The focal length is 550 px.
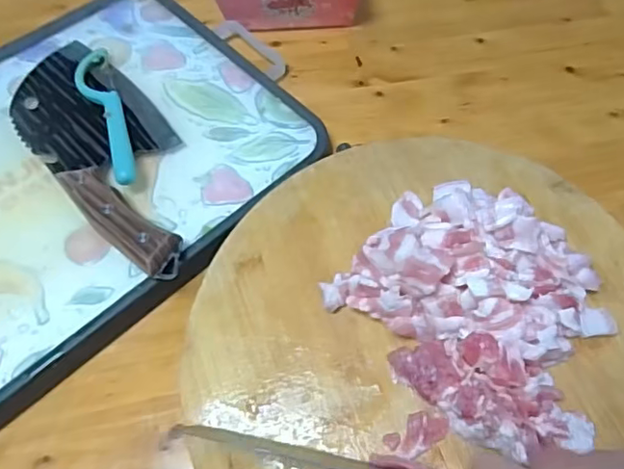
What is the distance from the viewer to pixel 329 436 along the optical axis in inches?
13.44

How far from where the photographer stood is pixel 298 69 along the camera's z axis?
0.520 m

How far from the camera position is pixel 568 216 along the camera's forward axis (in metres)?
0.389

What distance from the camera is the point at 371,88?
0.502 m

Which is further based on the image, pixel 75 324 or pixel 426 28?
pixel 426 28

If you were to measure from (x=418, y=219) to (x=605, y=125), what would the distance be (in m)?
0.212

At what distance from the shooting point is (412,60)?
1.687 ft

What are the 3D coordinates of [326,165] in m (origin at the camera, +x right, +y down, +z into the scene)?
(0.014, -0.054, 0.429)

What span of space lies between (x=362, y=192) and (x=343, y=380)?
13.9 centimetres

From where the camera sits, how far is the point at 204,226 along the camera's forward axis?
1.399 feet

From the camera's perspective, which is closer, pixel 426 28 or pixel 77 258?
pixel 77 258

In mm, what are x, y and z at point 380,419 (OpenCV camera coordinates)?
(44, 113, 342)

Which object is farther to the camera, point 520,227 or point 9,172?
point 9,172

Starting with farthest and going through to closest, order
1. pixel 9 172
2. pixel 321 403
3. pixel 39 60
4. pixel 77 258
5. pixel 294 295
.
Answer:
pixel 39 60
pixel 9 172
pixel 77 258
pixel 294 295
pixel 321 403

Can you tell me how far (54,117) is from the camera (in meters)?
0.485

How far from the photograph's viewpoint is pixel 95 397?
0.399 m

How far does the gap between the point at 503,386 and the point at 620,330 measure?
97 mm

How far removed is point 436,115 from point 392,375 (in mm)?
241

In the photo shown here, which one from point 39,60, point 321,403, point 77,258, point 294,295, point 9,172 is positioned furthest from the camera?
point 39,60

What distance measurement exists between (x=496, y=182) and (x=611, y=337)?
0.138m

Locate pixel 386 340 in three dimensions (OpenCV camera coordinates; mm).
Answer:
(51, 69, 361)

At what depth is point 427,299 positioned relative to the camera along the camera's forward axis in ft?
1.169

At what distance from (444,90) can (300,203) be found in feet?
0.606
